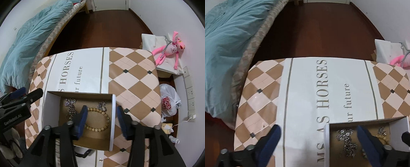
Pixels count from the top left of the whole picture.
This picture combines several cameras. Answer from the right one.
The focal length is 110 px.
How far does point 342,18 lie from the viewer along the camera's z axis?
4.164ft

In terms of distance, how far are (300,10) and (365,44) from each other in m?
1.202

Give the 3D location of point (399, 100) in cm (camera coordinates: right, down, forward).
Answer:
(27.6, 4.1, 22.1)

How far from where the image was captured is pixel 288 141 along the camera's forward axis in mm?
206

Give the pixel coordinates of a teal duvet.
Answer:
[223, 39]

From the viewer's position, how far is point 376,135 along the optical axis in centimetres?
18.4

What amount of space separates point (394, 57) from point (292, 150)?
916 millimetres

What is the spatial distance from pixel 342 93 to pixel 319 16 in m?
1.472

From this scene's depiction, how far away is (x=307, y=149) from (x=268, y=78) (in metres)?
0.215

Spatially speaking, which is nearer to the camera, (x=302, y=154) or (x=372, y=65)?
(x=302, y=154)

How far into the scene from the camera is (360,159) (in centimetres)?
16.6

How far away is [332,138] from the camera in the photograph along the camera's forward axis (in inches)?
7.83

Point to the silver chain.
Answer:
[347,141]

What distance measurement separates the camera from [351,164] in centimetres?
16.4

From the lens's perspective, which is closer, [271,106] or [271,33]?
[271,106]

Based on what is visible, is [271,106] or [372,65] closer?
[271,106]

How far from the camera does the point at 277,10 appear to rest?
0.654 metres

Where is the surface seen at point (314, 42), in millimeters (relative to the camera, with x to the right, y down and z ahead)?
(69, -425, 1017)

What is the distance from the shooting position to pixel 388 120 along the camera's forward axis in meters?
0.155
